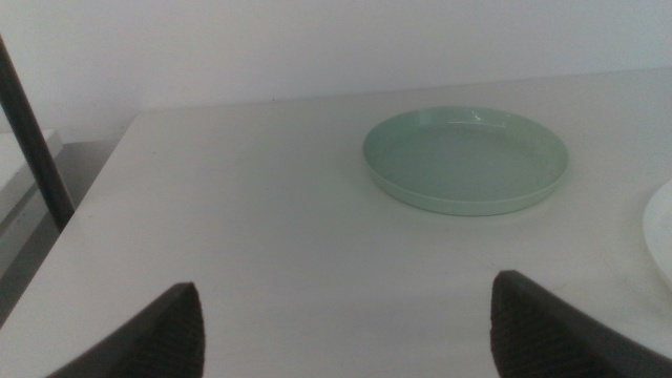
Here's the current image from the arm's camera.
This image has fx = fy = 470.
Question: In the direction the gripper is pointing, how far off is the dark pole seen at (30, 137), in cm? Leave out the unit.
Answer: 28.6

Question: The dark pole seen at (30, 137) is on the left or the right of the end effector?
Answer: left

